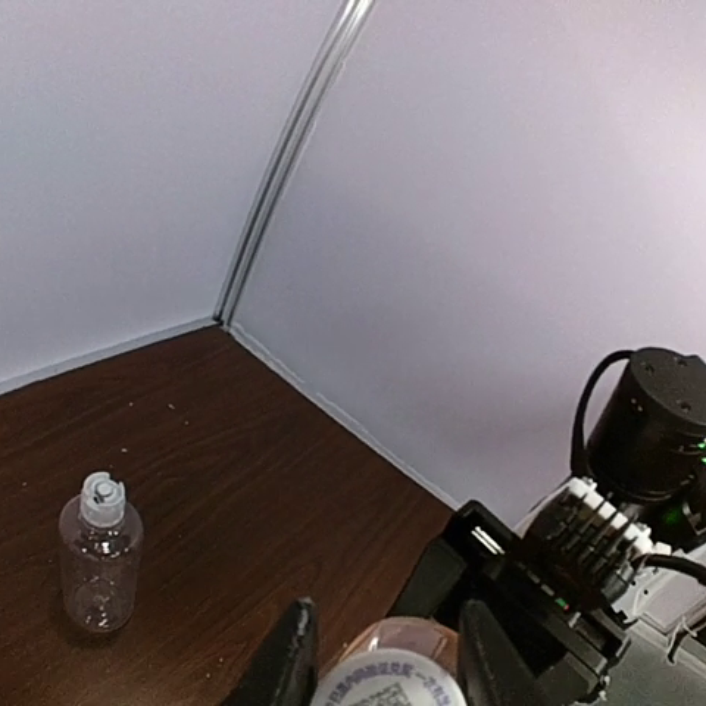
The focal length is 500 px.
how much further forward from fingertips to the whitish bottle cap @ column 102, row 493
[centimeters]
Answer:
16.8
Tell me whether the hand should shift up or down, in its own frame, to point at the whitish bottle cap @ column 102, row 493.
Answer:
down
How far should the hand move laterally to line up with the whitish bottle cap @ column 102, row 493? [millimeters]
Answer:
194 to the left
